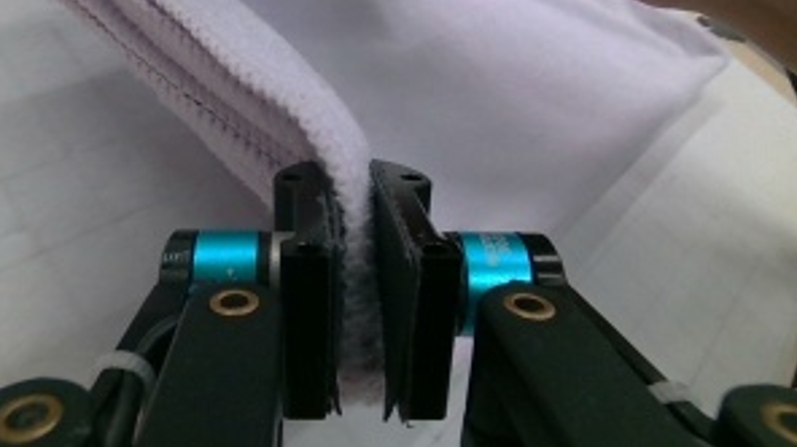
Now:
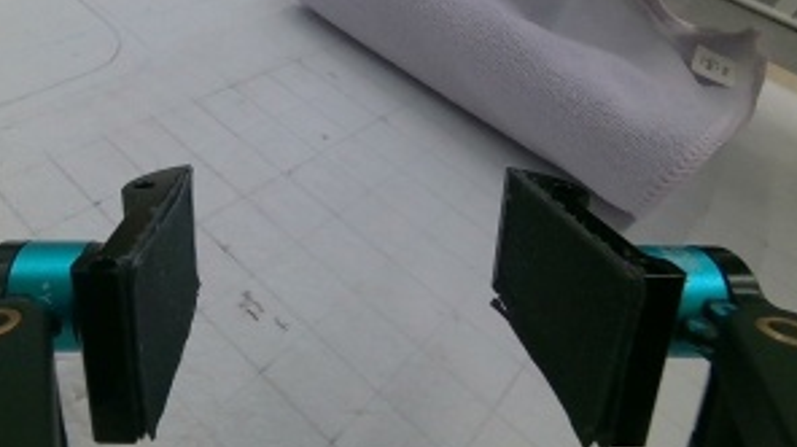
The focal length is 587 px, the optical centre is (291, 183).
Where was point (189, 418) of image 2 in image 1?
hidden
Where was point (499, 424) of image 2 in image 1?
hidden
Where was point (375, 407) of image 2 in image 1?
hidden
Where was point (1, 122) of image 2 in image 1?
out of view
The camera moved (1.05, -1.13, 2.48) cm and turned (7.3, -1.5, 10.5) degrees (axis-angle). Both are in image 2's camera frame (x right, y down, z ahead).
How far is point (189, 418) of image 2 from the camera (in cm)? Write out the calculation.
In image 1: hidden, so can't triangulate
Depth: about 13.4 cm
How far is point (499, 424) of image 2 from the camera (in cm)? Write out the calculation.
In image 1: hidden, so can't triangulate
Depth: about 15.0 cm
